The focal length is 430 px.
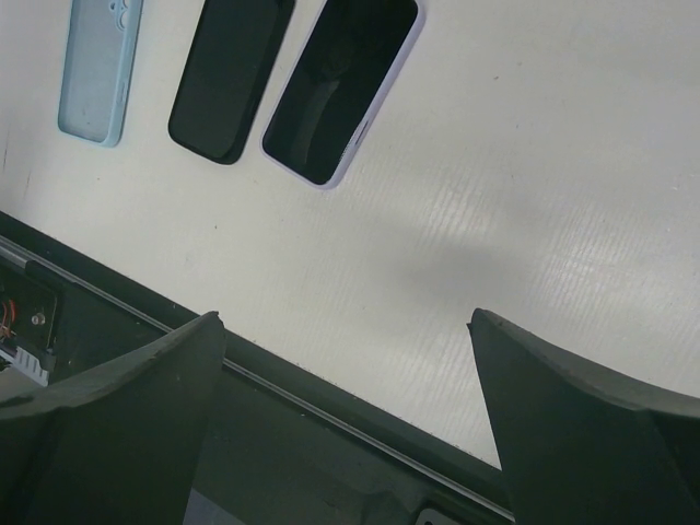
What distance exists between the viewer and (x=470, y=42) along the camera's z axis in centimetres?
29.0

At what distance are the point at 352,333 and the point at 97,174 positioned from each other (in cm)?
29.9

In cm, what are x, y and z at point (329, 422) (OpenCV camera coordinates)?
(-1.8, 13.0, 35.7)

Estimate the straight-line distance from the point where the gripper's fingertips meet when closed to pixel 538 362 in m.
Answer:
0.069

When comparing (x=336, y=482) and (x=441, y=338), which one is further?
(x=336, y=482)

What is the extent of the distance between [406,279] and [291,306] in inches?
4.00

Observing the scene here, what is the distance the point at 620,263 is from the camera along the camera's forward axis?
10.74 inches

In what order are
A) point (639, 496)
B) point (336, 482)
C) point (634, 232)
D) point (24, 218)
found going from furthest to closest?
point (24, 218) → point (336, 482) → point (634, 232) → point (639, 496)

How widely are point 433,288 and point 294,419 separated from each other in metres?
0.167

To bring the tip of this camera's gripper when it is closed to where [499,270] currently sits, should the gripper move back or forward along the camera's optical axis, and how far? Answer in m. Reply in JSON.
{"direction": "forward", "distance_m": 0.150}

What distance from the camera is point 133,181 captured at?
402 millimetres

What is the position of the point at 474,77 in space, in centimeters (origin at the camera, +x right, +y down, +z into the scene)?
(8.5, -13.1, 29.2)

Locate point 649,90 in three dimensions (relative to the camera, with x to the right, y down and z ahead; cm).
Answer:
(18.2, -10.9, 25.8)

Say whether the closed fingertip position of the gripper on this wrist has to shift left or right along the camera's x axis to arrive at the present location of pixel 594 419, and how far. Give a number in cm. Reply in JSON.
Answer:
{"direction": "right", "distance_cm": 4.4}

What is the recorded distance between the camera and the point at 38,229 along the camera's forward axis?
0.454m

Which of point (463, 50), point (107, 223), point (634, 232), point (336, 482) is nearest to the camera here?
point (634, 232)

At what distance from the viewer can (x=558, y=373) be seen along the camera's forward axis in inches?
3.49

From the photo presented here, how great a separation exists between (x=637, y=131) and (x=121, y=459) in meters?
0.311

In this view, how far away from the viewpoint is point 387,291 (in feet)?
1.079

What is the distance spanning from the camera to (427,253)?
315mm

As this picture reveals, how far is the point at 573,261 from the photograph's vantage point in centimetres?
28.2

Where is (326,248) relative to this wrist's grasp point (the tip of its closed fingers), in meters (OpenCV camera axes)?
(-0.018, -0.033, 0.193)

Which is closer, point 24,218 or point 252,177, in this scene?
point 252,177

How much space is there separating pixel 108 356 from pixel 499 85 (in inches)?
17.05

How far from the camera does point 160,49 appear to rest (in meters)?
0.377

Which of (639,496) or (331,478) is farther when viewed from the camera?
(331,478)

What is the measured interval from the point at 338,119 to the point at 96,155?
261 mm
